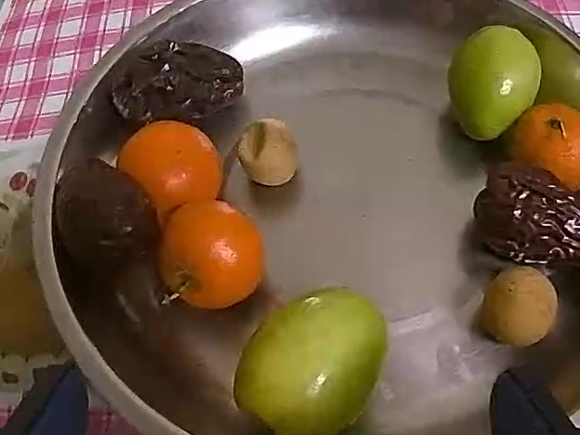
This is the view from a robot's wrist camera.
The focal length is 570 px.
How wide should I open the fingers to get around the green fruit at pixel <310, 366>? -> About 2 inches.
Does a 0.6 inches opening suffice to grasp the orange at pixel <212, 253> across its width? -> nope
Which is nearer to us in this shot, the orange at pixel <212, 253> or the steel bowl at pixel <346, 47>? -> It looks like the orange is nearer.
